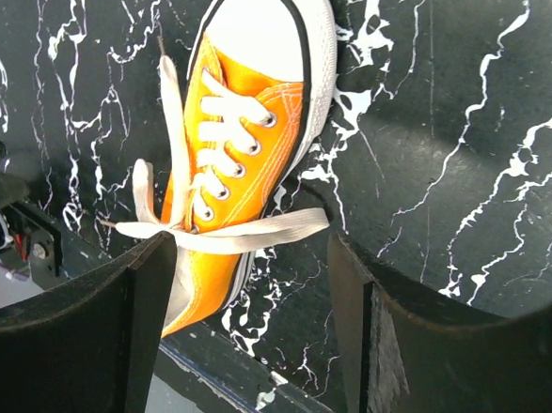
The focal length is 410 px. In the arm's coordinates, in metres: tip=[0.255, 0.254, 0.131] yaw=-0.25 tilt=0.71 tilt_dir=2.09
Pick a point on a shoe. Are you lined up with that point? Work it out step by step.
Shoe: pixel (244, 130)
Where the gripper would land if lowered straight down: (355, 158)
Offset right in the picture ≈ -0.044 m
Offset up in the picture ≈ 0.022 m
Picture right, in the arm's axes = (cos(yaw), sin(yaw)) = (cos(-0.25), sin(-0.25)) = (0.969, -0.247)
Picture up, in the arm's axes = (-sin(yaw), cos(yaw)) = (0.247, 0.969)
Move = offset right * picture right + offset up * picture up = -0.044 * (0.969, -0.247) + 0.022 * (0.247, 0.969) = (-0.037, 0.032) m
Goal = tip + move = (0.255, 0.254) + (-0.037, 0.032) = (0.218, 0.286) m
Distance to move = sqrt((-0.037)^2 + 0.032^2) = 0.049 m
Lined up (within 0.02 m)? 0.049 >= 0.02, so no
